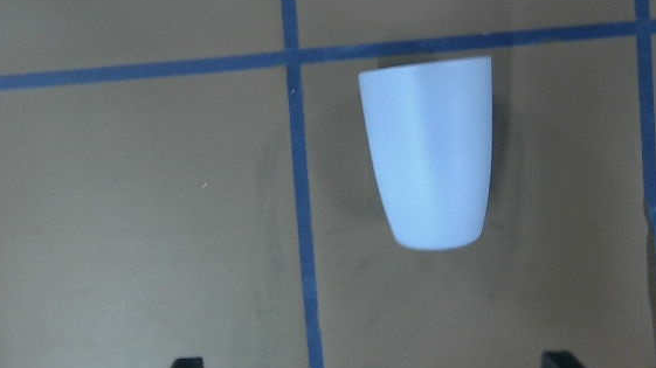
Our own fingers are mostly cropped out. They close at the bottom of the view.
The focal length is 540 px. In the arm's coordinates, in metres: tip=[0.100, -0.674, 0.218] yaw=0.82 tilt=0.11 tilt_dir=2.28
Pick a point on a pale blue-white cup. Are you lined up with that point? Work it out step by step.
Pale blue-white cup: at (428, 110)
Spot straight below the gripper: (345, 255)
Offset right in the image ~ 0.046 m
Offset up in the image ~ 0.090 m
Image right, in the arm's axes = (cos(yaw), sin(yaw)) = (cos(0.82), sin(0.82)) = (0.682, 0.731)
Image up, in the arm's axes = (-sin(yaw), cos(yaw)) = (-0.731, 0.682)
Move = offset right * image right + offset up * image up = 0.046 * (0.682, 0.731) + 0.090 * (-0.731, 0.682) = (-0.034, 0.095) m
Target = tip + move = (0.100, -0.674) + (-0.034, 0.095) = (0.066, -0.579) m
Length of the move = sqrt((-0.034)**2 + 0.095**2) = 0.101 m
Lined up (within 0.02 m)? 0.101 >= 0.02, so no
